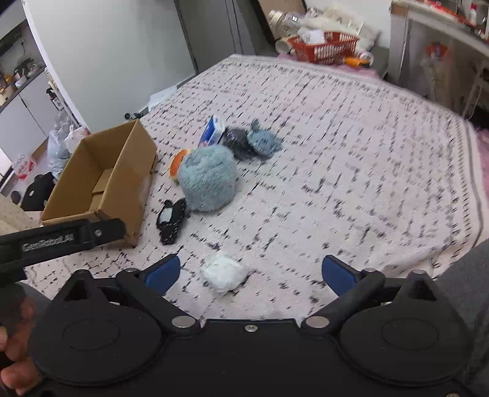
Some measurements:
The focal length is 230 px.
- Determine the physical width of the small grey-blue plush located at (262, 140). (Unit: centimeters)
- 5.3 cm.
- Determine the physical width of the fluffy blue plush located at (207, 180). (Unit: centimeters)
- 7.9 cm.
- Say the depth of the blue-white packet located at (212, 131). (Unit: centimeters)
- 33.3 cm.
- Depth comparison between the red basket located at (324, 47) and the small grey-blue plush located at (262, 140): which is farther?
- The red basket.
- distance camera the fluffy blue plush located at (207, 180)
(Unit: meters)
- 0.271 m.
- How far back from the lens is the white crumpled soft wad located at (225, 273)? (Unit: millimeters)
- 223 mm.
